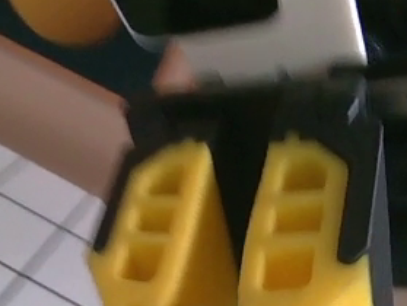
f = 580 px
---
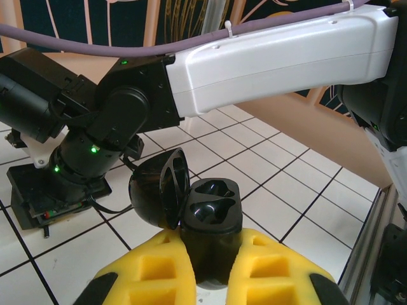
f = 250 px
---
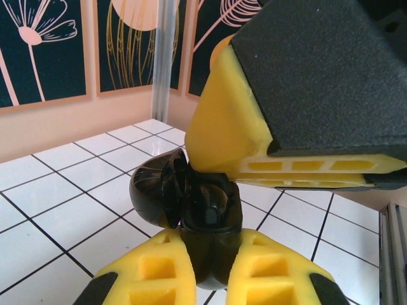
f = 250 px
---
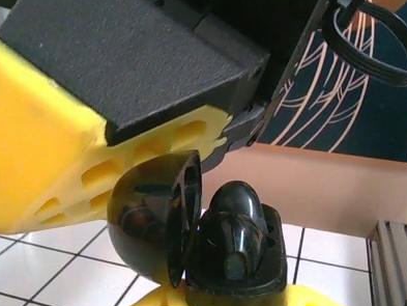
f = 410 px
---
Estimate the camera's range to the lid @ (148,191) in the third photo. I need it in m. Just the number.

0.079

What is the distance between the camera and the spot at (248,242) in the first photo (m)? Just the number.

0.126

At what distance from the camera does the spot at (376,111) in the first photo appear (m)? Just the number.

0.166

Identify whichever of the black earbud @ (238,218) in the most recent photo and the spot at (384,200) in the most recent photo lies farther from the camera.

spot at (384,200) in the most recent photo

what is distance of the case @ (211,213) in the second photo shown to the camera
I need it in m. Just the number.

0.092

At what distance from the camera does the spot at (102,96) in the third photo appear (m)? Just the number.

0.692

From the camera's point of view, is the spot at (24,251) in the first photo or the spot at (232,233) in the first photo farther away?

spot at (24,251) in the first photo

